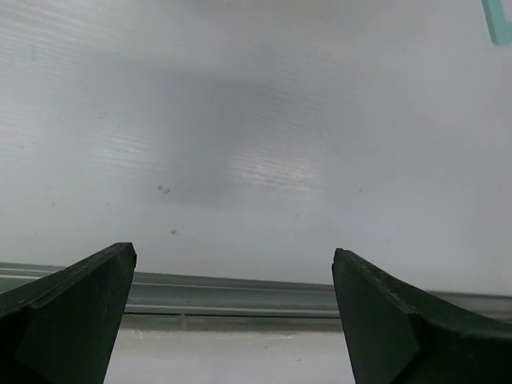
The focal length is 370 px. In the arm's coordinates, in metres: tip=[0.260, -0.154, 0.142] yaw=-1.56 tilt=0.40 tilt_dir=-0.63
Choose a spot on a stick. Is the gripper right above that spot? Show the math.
Stick: pixel (496, 16)
Going straight down, the gripper lands at: (192, 136)
Gap right in the picture ≈ 0.216 m
Gap up in the picture ≈ 0.073 m
Picture right, in the arm's axes = (cos(yaw), sin(yaw)) = (cos(-1.56), sin(-1.56)) = (0.011, -1.000)
Picture up, in the arm's axes = (-sin(yaw), cos(yaw)) = (1.000, 0.011)
Move = gap right * picture right + gap up * picture up = 0.216 * (0.011, -1.000) + 0.073 * (1.000, 0.011) = (0.075, -0.215) m
New position = tip + move = (0.260, -0.154) + (0.075, -0.215) = (0.335, -0.369) m
Distance to move = sqrt(0.075^2 + (-0.215)^2) = 0.228 m
Lined up (within 0.02 m)? 0.228 >= 0.02, so no
